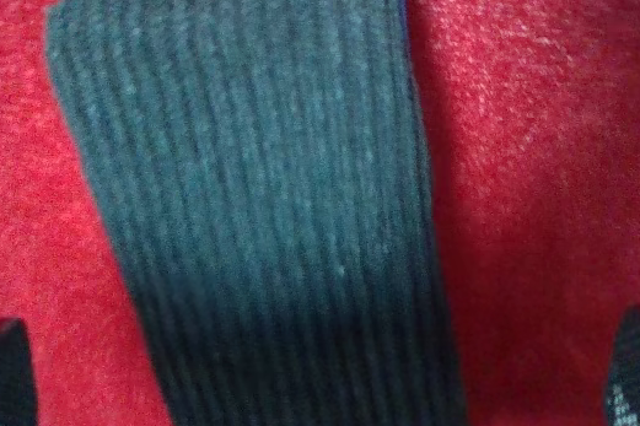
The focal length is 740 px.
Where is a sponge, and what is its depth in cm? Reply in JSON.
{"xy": [237, 93], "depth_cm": 10.9}
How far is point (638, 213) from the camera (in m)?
0.147
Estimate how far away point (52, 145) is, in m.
0.145
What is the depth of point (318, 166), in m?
0.113
